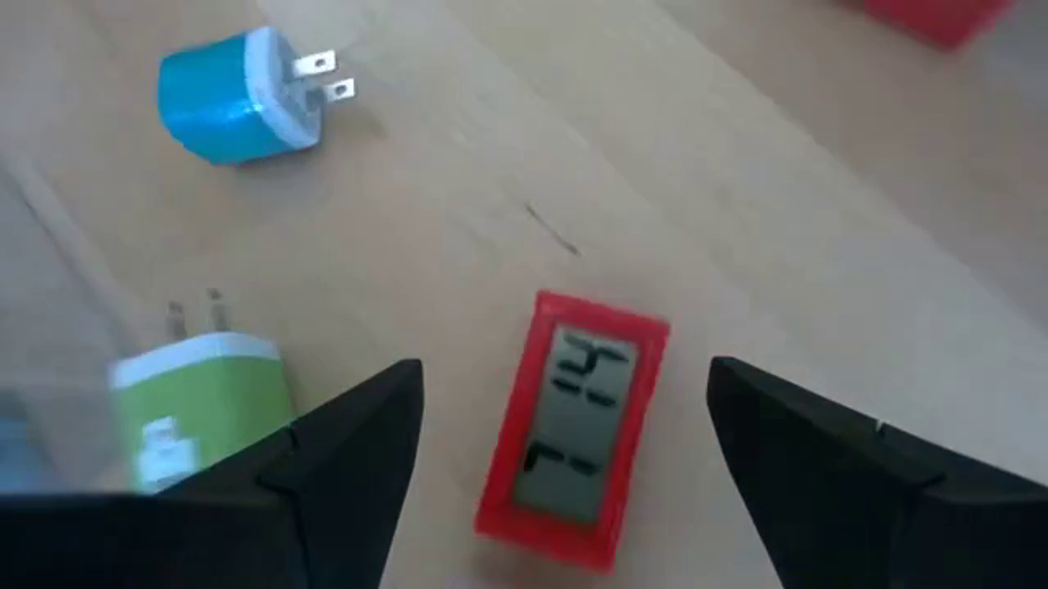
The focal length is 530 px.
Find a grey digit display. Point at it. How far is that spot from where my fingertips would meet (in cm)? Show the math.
Where the fingertips would meet: at (573, 382), depth ≈ 10.9 cm
Grey digit display: at (591, 362), depth ≈ 13.6 cm
Ahead = object depth − fingertip depth = 13.6 − 10.9 = 2.7 cm
Right of the fingertips ≈ 0.7 cm
Down from the fingertips ≈ 0.0 cm
Total distance = √(ahead² + right² + down²) = √(2.7² + 0.7² + 0.0²) = 2.8 cm
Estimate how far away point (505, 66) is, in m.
0.171
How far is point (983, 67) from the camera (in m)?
0.149
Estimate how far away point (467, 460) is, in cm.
14.9
